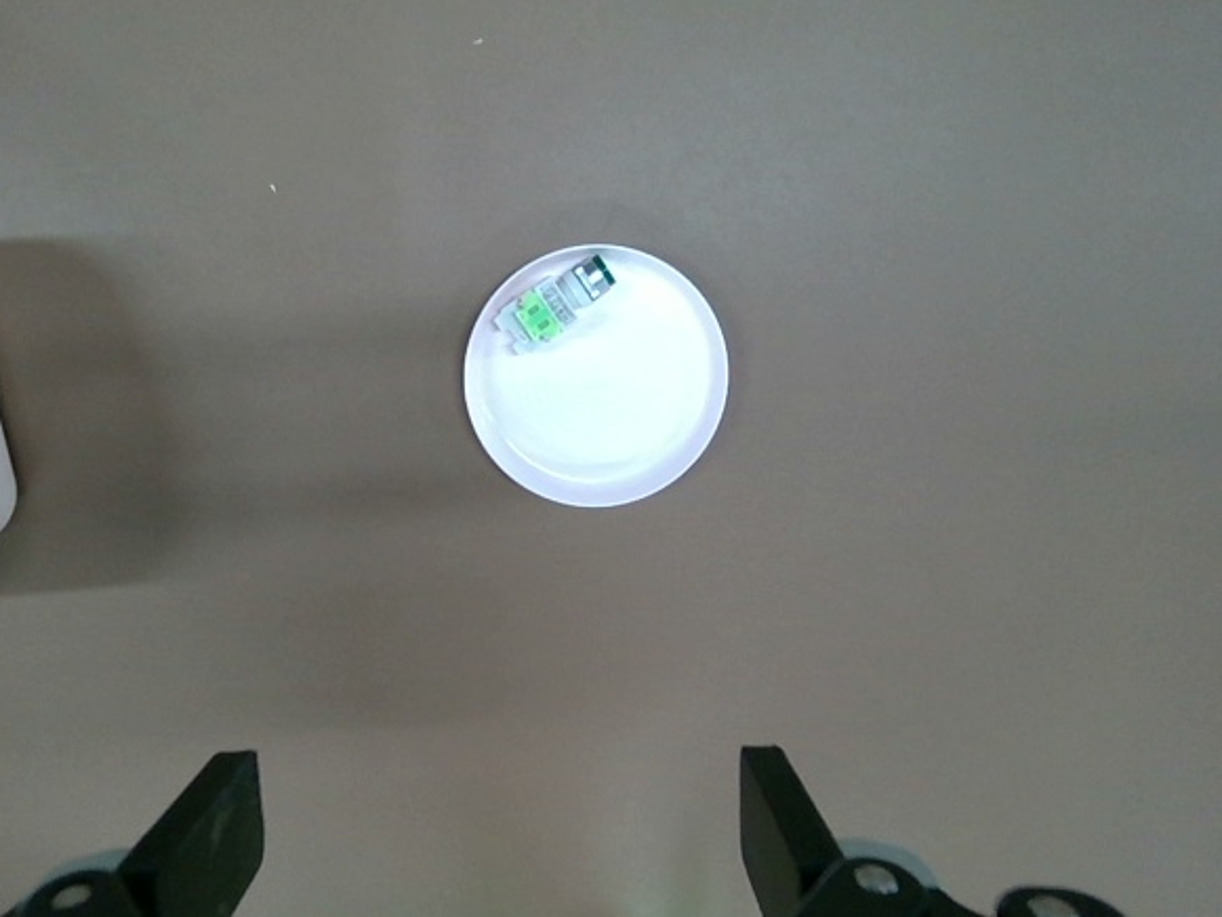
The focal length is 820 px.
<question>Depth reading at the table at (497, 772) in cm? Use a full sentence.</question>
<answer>From where the picture was taken, the table at (497, 772) is about 67.0 centimetres away.</answer>
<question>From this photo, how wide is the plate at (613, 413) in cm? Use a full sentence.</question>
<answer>For the plate at (613, 413), the width is 18.6 centimetres.</answer>
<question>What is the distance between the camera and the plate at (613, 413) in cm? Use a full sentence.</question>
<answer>From where the picture was taken, the plate at (613, 413) is about 58.8 centimetres away.</answer>
